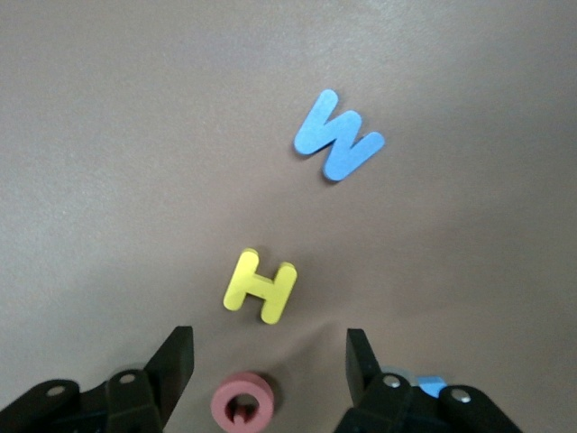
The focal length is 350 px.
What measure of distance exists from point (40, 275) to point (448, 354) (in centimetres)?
21.9

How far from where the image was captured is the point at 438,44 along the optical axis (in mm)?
166

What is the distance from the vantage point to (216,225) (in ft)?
0.575

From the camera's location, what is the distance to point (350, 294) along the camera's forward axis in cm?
18.3

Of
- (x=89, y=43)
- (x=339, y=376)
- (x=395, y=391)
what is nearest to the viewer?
(x=395, y=391)

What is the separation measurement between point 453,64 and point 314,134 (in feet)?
0.250

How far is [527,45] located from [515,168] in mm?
59

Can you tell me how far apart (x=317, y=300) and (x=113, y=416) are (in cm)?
11.3

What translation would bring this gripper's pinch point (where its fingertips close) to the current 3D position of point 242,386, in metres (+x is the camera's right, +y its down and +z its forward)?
(-0.015, 0.024, 0.017)

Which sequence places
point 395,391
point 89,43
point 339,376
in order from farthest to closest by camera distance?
point 339,376
point 89,43
point 395,391

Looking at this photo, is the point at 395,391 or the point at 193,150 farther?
the point at 193,150

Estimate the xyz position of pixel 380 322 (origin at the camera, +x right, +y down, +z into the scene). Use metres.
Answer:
(0.048, 0.054, 0.186)

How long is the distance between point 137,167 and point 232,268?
0.068 metres

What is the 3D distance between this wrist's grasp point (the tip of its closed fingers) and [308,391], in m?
0.046

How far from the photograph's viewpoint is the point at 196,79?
0.165m

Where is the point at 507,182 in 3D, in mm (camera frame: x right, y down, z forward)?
(110, -19, 177)

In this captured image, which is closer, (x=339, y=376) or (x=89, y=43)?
(x=89, y=43)

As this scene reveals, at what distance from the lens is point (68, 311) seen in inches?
7.05

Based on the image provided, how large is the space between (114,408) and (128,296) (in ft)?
0.311

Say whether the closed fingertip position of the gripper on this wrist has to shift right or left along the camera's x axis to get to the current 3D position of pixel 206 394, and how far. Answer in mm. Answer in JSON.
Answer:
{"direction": "left", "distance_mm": 36}

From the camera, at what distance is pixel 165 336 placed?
7.21 inches

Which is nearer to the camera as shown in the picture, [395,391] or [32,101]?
[395,391]

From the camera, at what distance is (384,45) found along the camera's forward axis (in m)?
0.165

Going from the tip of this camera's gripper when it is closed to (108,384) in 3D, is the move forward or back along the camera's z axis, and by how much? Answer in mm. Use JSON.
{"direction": "back", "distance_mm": 56}

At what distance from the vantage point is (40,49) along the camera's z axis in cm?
16.0

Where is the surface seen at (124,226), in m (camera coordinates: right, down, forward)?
(-0.083, 0.003, 0.174)

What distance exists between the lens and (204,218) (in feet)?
0.573
